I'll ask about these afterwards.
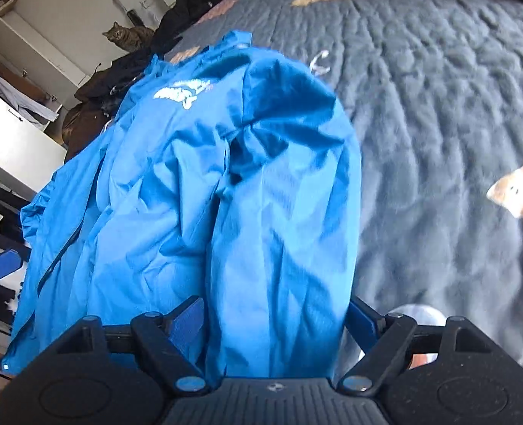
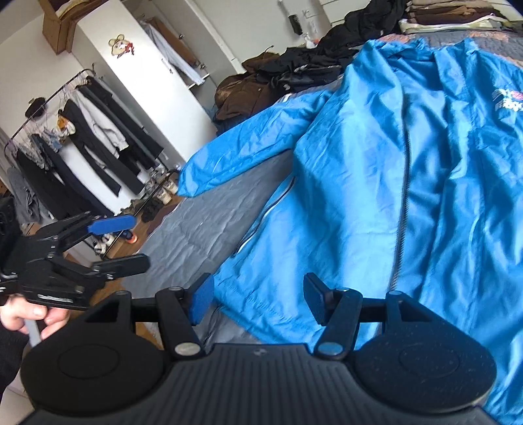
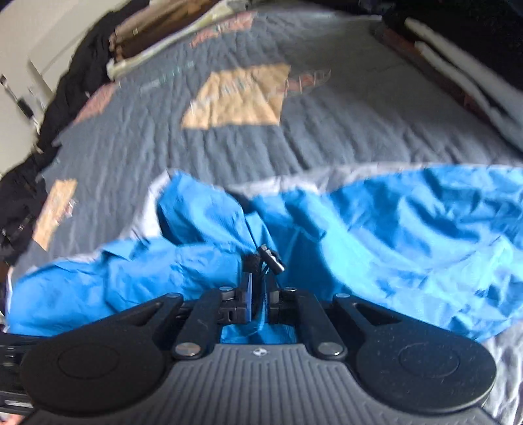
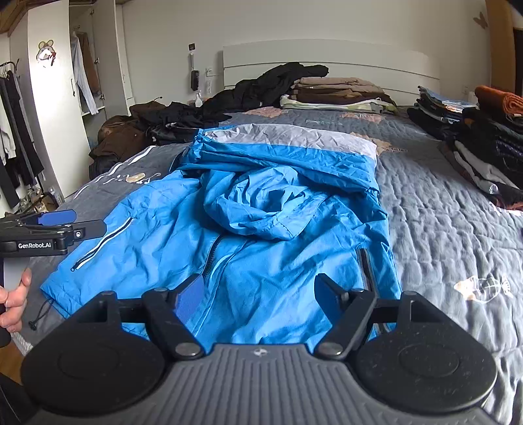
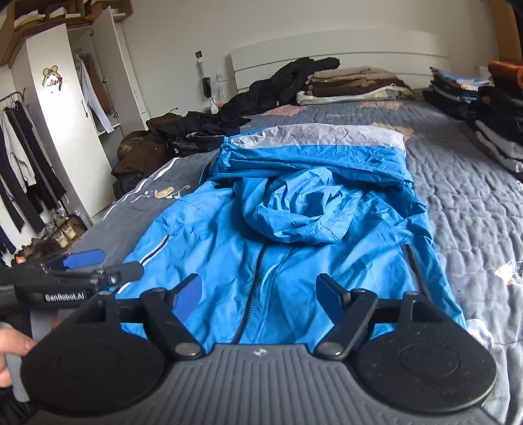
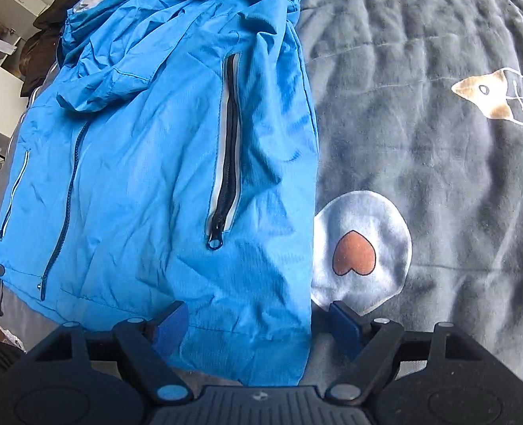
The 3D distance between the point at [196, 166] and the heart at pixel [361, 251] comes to 11.5 centimeters.
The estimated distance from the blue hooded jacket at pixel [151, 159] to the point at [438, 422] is 23.1 centimeters.
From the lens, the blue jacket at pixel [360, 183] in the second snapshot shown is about 27.6 centimeters away.
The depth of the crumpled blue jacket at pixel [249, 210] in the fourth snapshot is 36.4 centimeters.
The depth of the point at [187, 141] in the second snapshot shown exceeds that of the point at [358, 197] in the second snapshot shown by 158.8 centimeters.
